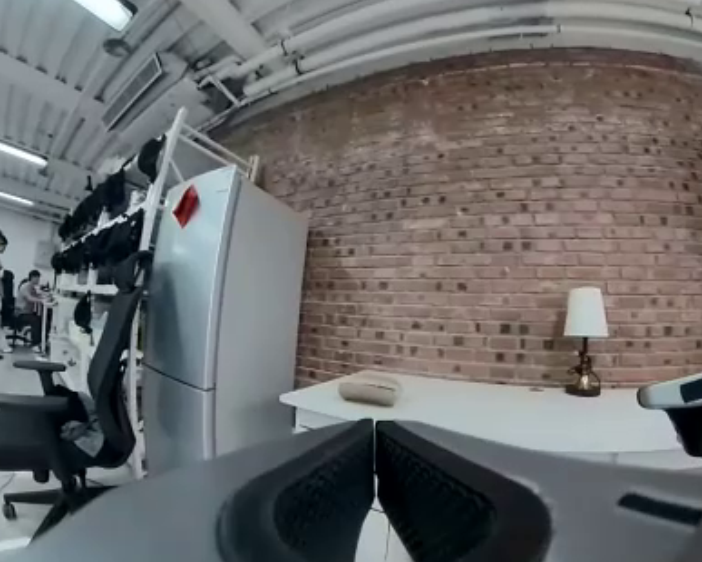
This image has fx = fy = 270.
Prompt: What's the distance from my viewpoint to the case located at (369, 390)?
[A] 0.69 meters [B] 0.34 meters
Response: A

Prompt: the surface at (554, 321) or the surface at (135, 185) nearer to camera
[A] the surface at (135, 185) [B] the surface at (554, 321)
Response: B

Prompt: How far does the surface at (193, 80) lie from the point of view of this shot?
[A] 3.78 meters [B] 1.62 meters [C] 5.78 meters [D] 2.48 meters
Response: B

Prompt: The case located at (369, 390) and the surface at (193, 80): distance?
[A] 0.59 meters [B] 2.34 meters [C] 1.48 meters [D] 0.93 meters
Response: B

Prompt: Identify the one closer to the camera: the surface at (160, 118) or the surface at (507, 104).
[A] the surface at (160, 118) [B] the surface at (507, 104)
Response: B

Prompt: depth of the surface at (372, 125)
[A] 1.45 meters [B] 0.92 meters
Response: A

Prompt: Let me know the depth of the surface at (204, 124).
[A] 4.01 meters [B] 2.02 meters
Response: B

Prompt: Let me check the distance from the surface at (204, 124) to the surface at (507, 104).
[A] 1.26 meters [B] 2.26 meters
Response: B

